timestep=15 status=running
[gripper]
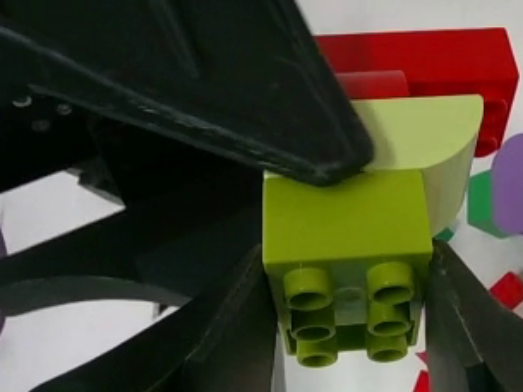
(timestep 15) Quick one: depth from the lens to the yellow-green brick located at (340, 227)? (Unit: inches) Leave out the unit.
5.1
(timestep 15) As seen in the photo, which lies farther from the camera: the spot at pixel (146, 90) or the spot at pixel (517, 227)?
spot at pixel (517, 227)
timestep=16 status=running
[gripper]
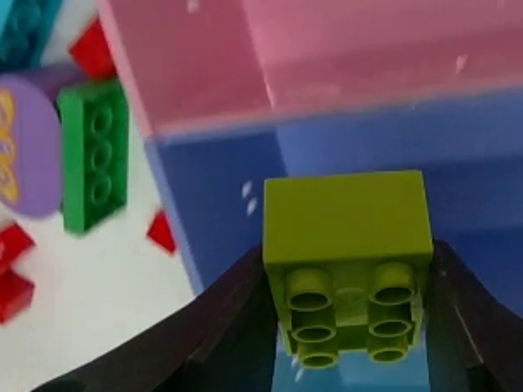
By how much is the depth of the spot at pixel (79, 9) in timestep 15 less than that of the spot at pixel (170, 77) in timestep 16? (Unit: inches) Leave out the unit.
2.8
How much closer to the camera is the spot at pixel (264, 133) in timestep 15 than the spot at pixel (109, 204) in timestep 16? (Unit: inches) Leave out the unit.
7.4
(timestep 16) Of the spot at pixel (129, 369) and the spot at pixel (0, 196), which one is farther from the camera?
spot at pixel (0, 196)
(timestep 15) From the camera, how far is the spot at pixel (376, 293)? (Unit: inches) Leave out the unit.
5.2
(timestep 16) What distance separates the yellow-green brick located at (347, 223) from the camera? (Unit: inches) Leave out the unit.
5.1
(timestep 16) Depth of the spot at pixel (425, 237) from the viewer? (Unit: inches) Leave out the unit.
4.9
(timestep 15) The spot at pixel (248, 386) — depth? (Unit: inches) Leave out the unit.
4.3
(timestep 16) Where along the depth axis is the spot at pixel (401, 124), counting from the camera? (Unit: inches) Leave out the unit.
9.8
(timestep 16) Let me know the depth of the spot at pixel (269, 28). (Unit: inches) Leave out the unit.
10.1
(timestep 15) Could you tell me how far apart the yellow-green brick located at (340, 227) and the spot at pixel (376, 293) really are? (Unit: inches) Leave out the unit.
0.6
